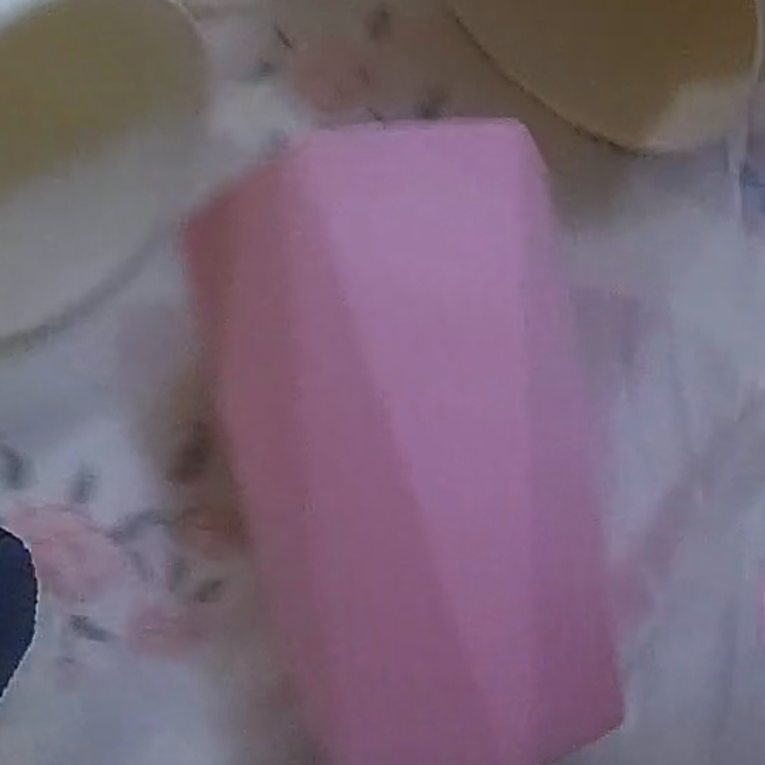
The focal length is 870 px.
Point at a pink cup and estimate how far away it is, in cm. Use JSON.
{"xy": [408, 444], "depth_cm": 11.6}
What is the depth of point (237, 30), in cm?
19.8
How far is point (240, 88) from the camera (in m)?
0.194
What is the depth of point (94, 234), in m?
0.169
